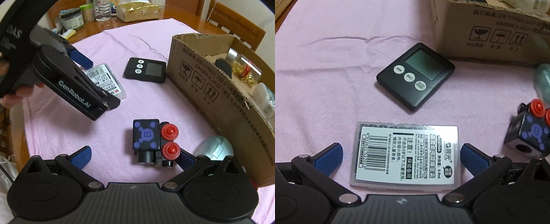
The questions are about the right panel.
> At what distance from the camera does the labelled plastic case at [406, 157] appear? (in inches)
Estimated at 5.8 in.
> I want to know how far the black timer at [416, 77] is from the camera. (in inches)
7.0 in, roughly.
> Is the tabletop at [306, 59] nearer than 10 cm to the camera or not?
Nope.
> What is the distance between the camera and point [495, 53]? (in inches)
It's roughly 7.3 in from the lens.
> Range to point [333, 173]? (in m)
0.141 m from the camera.
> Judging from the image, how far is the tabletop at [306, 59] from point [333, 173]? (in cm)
I get 14.1 cm.
